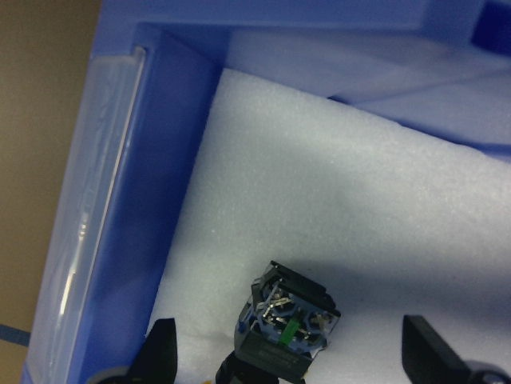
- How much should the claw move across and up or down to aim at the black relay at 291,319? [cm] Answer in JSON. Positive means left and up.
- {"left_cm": -0.2, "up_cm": 0.3}
